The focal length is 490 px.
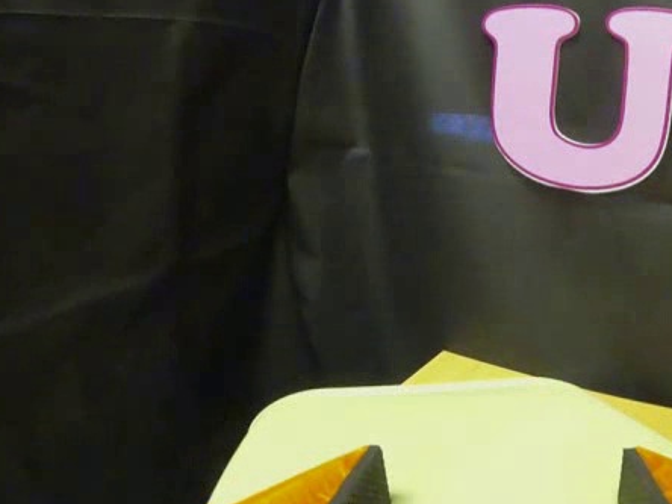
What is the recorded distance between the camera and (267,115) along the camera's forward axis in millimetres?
788

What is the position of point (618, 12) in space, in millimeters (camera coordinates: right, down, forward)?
(318, -344, 446)

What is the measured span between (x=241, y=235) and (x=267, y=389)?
1.225 feet

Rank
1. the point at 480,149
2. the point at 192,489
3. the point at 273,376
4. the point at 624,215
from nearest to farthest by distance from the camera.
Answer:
the point at 624,215 < the point at 480,149 < the point at 192,489 < the point at 273,376

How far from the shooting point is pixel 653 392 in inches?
21.25

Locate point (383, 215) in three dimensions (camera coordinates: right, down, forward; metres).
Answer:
(0.077, -0.067, 0.780)

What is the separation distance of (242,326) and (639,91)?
30.16 inches

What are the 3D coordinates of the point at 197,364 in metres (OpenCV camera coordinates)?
(-0.248, 0.208, 0.780)

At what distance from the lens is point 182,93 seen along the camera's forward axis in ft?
2.063

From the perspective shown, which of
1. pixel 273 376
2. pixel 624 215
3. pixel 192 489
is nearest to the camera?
pixel 624 215

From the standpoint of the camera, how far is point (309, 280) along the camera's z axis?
95.2 centimetres

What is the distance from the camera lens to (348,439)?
7.65 inches

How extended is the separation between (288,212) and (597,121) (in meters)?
0.577

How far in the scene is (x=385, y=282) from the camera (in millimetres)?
817

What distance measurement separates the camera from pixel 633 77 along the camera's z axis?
45.7 centimetres

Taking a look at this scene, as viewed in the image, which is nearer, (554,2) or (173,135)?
(554,2)

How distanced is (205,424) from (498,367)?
1.759 ft

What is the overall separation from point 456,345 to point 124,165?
0.584 meters

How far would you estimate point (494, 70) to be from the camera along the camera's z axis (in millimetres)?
588

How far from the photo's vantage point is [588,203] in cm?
53.7

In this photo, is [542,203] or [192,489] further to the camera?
[192,489]

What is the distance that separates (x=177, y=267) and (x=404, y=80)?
46.9 centimetres

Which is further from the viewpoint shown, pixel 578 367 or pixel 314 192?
pixel 314 192
